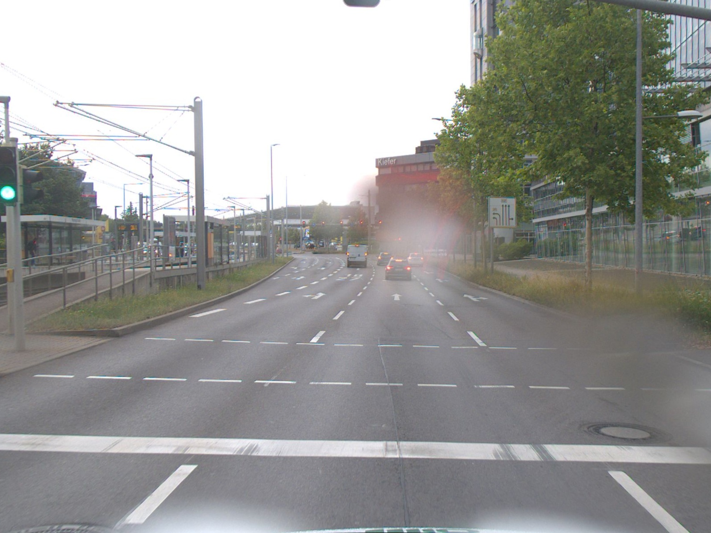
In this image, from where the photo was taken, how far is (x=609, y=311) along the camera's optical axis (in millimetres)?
17057

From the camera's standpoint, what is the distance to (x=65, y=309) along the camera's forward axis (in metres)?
15.0

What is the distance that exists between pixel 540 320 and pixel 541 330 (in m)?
2.61

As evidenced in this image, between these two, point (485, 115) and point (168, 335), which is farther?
point (485, 115)

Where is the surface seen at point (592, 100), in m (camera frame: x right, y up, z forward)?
(6.87, 4.60, 20.53)

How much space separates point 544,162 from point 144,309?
12236 mm

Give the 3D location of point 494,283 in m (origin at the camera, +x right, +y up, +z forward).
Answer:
(7.23, -0.83, 36.93)

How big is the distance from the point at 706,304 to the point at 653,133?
8340 millimetres

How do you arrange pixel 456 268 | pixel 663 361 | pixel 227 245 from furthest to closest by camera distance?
pixel 456 268
pixel 227 245
pixel 663 361

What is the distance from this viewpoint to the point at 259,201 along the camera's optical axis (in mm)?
77599

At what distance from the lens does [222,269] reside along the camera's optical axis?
44688 mm

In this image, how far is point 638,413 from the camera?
7.51 m

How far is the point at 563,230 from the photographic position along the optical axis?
67.3 meters

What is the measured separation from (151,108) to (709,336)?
73.1ft

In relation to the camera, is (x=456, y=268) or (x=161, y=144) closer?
(x=161, y=144)

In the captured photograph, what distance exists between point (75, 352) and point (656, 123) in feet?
51.5

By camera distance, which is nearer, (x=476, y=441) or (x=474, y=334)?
(x=476, y=441)

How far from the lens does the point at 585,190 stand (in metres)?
21.9

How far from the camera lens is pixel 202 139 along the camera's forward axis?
1139 inches

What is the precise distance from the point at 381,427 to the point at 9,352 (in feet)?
23.1

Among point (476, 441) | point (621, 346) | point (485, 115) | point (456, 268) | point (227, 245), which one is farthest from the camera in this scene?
point (456, 268)

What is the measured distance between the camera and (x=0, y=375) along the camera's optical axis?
29.6 feet

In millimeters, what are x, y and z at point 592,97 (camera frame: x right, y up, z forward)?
(6809, 4627, 20332)
